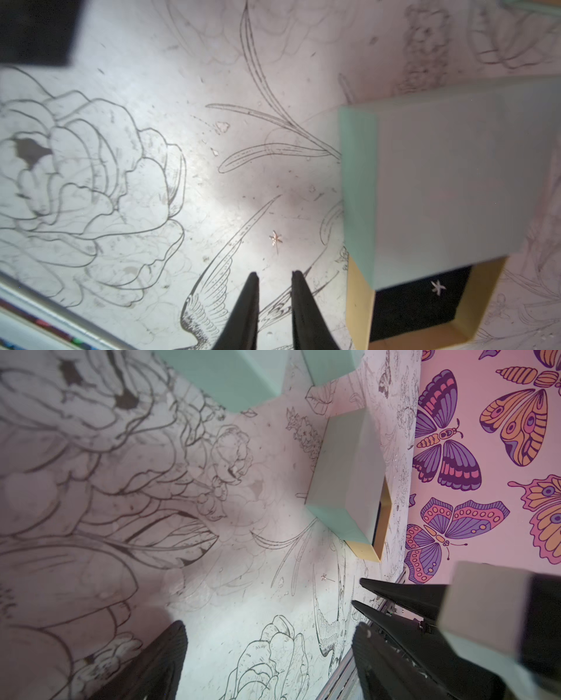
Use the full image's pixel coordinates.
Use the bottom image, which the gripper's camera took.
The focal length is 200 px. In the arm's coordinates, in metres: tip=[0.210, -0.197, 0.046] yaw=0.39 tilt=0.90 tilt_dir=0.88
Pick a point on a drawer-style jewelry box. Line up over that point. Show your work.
Drawer-style jewelry box: pixel (346, 477)
Spot straight below the gripper: (222, 605)
Gap right in the image: about 0.098 m
Gap up in the image: about 0.079 m
Image right, in the arm's axes = (cos(yaw), sin(yaw)) = (cos(0.39), sin(0.39)) = (0.925, 0.380)
Image up, in the arm's axes = (-sin(yaw), cos(yaw)) = (-0.380, 0.925)
Move = gap right * image right + gap up * image up = 0.098 * (0.925, 0.380) + 0.079 * (-0.380, 0.925) = (0.061, 0.110) m
New position = tip + move = (0.210, -0.197) + (0.061, 0.110) = (0.271, -0.087) m
Length of the move = sqrt(0.061^2 + 0.110^2) = 0.126 m
Lined up to begin with (within 0.02 m)? 0.126 >= 0.02, so no
